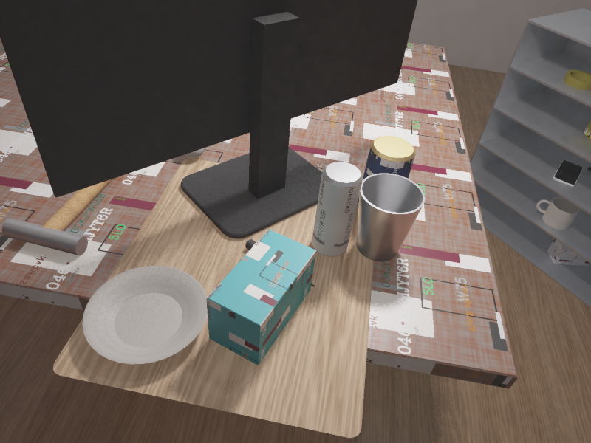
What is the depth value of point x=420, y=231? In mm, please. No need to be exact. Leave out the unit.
726
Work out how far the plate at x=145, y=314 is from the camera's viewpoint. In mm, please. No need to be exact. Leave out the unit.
564
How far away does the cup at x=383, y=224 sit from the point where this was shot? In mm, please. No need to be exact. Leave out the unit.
610
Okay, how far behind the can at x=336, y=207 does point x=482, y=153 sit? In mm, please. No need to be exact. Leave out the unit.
1205
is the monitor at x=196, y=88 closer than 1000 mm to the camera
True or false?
true
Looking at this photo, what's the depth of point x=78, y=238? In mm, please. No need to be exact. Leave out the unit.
619
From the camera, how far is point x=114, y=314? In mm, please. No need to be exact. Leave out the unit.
559
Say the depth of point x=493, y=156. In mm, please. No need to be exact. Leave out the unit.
1880
